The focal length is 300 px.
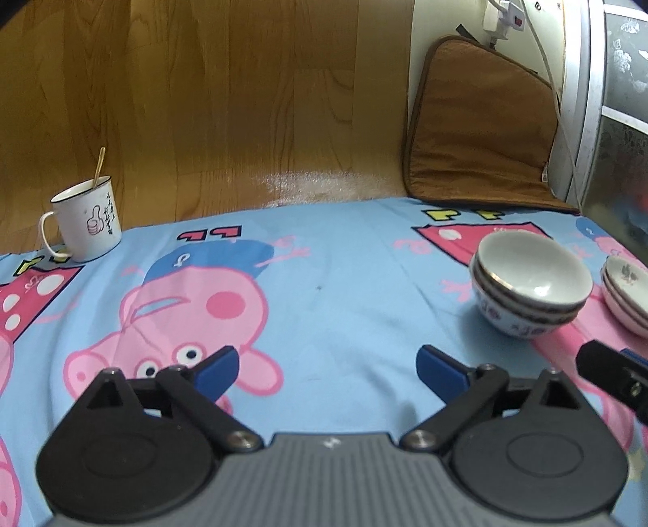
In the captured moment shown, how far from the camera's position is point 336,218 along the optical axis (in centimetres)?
35.4

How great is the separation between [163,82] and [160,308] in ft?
1.042

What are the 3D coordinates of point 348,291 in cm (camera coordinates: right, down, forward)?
(1.3, 1.0, 23.5)

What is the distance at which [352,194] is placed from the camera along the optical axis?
0.437 meters

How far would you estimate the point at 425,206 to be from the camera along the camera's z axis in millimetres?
403

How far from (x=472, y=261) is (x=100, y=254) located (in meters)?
0.385

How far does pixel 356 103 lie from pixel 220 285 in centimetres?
33.1

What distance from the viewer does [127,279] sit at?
241mm

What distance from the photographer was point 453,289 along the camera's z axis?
238mm

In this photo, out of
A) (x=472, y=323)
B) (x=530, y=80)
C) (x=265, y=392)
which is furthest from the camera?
(x=530, y=80)

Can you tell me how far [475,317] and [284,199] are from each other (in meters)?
0.298

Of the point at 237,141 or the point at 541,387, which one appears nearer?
the point at 541,387

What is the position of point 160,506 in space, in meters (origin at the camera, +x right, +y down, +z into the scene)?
(-0.030, 0.040, 0.035)

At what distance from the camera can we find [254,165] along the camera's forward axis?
1.333 feet

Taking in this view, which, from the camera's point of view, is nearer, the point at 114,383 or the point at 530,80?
the point at 114,383

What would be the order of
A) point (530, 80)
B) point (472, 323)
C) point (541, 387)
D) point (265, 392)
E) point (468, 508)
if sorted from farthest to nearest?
point (530, 80)
point (472, 323)
point (265, 392)
point (541, 387)
point (468, 508)

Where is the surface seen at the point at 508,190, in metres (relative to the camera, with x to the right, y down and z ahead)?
(0.328, -0.163, 0.472)

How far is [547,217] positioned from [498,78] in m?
0.252

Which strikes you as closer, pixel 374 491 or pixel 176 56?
pixel 374 491

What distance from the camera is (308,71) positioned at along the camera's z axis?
1.135 feet

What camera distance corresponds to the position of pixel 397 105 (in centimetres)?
40.4

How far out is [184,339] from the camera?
0.188m

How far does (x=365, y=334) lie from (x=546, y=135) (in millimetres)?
612
